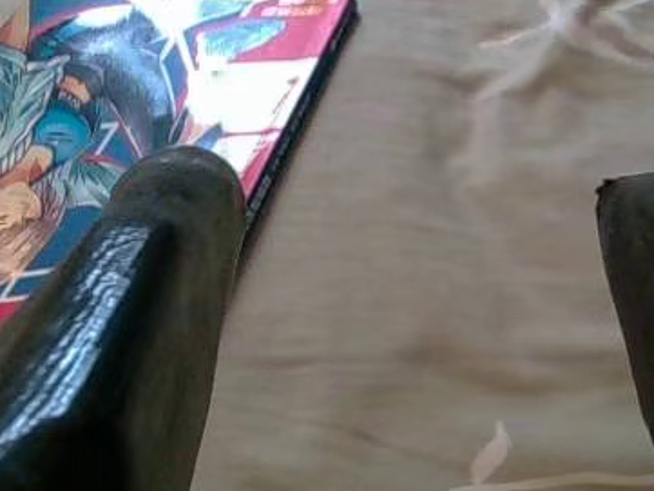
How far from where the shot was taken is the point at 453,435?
234 millimetres

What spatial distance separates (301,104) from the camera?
0.305 meters

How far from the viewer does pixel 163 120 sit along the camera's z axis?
302 millimetres

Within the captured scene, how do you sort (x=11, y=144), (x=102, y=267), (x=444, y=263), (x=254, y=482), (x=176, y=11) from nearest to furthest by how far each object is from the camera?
(x=102, y=267), (x=254, y=482), (x=444, y=263), (x=11, y=144), (x=176, y=11)

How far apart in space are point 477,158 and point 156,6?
168 mm

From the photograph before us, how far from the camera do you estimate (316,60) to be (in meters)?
0.316

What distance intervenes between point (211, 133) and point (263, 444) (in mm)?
126

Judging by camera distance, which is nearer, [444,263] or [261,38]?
[444,263]

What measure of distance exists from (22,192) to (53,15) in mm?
97

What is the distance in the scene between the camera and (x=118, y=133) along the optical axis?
0.985 feet

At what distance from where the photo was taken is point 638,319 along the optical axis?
3.50 inches

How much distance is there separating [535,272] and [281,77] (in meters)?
0.137

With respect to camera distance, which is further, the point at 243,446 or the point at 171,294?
the point at 243,446

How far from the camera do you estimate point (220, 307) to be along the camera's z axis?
3.66 inches

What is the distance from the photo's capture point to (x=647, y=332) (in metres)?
0.086

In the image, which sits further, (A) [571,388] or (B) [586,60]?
(B) [586,60]

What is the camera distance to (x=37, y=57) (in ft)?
1.055

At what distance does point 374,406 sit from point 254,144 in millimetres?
115

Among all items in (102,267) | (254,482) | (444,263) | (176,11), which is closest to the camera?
(102,267)

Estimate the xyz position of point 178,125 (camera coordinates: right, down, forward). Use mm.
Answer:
(-61, -49, 300)

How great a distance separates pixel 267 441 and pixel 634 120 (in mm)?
196

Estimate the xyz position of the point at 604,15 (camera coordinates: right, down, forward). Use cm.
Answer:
(13.3, -11.0, 33.0)

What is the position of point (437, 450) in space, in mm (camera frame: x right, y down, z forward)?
(35, 64, 232)
